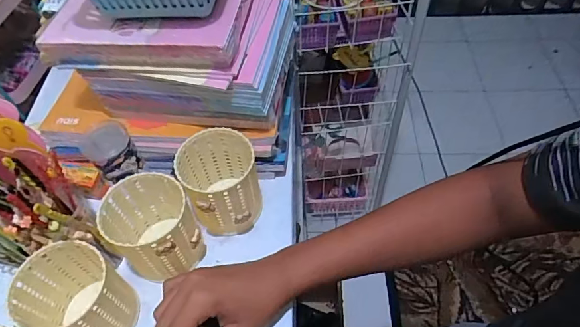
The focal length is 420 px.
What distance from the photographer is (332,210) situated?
1.633 m

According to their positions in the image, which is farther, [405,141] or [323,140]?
[405,141]

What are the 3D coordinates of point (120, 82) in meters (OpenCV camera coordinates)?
(-0.192, -0.091, 0.471)

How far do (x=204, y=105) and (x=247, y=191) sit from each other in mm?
111

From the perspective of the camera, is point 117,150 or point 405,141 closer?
point 117,150

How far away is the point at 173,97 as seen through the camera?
0.474 meters

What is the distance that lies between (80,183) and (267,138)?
9.38 inches

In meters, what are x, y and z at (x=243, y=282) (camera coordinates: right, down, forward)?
(-0.044, 0.114, 0.399)

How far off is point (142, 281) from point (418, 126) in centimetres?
158.8

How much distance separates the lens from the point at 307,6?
3.146 ft

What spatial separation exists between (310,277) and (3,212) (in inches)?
11.07

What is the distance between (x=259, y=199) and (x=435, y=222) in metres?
0.200

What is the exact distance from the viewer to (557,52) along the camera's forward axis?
225.9 cm

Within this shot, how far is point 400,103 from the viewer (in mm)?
1164

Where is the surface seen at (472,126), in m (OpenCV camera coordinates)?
(0.928, -0.188, 2.125)

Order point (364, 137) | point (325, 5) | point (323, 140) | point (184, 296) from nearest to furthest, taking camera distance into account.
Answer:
point (184, 296)
point (325, 5)
point (323, 140)
point (364, 137)

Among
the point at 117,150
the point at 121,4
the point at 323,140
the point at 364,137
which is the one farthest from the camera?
the point at 364,137

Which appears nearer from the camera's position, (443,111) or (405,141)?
(405,141)

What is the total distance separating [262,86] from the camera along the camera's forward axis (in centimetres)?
44.5

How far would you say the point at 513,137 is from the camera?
2.149 metres

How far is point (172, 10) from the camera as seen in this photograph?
41.9 cm

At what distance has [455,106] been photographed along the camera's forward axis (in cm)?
211.5

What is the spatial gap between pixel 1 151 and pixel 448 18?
8.364 feet
